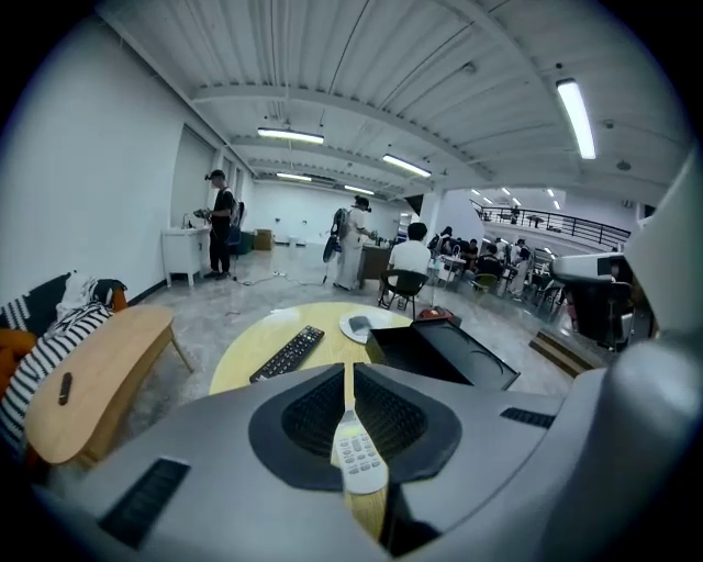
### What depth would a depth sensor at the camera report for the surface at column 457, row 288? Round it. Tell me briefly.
Looks like 3.8 meters.

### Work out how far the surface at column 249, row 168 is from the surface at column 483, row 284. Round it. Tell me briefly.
Roughly 6.8 meters.

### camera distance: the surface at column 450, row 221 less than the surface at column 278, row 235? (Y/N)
Y

